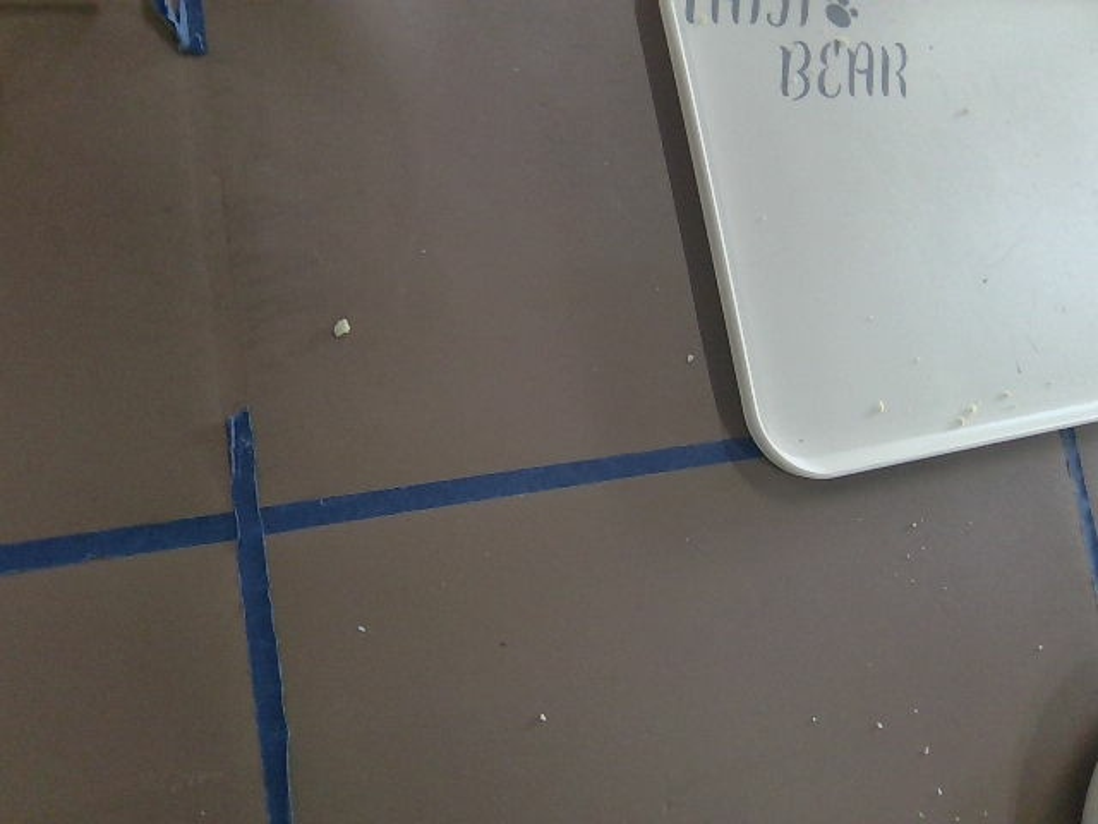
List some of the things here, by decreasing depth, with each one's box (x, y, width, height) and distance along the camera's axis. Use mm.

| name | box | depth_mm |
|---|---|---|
| white plastic tray | [662, 0, 436, 477] | 395 |
| blue tape strip | [262, 439, 500, 95] | 284 |
| blue tape strip | [228, 410, 64, 414] | 280 |
| blue tape strip | [0, 513, 237, 62] | 259 |

